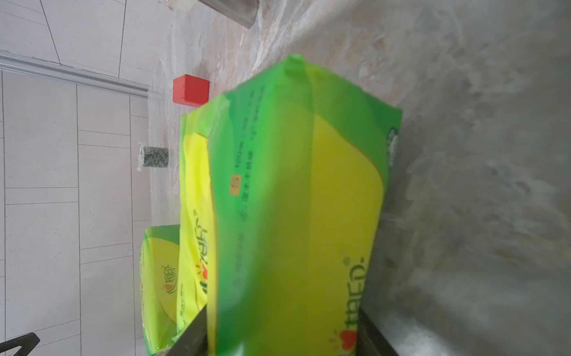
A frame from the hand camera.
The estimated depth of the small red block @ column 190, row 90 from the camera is 269 millimeters.
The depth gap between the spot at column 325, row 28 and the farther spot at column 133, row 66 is 476 millimeters.
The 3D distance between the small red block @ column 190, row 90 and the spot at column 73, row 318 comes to 708 millimeters.
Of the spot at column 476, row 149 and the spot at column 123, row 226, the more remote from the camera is the spot at column 123, row 226.
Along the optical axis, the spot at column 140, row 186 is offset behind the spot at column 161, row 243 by 422 millimeters.
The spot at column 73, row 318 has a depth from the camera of 563 millimeters.
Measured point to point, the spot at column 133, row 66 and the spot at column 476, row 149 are 778 millimeters apart.
